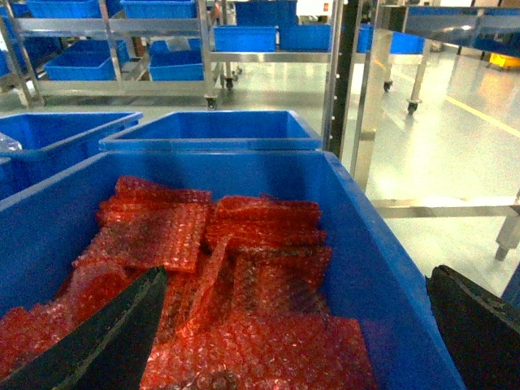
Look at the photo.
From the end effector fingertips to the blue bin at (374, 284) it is 16 centimeters.
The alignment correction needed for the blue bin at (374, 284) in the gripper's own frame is 7 centimeters right and 10 centimeters down.
